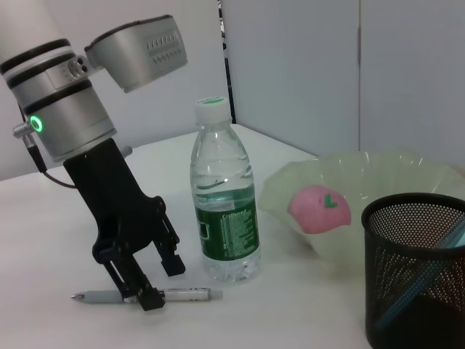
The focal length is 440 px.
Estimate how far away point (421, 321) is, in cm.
30.4
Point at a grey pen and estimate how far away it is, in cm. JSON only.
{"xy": [185, 294], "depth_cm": 41.8}
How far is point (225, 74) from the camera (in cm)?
94.3
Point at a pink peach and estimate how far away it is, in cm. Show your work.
Location: (320, 206)
Edge pixels: (292, 216), (345, 200)
Size in pixels = √((345 - 292)² + (216 - 200)²) = 55 px
True size ≈ 5.9 cm
Depth = focal length × true size / size in pixels = 440 × 5.9 / 55 = 47.2 cm
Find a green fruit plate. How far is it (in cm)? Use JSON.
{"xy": [407, 178], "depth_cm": 53.2}
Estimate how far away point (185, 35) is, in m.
0.882
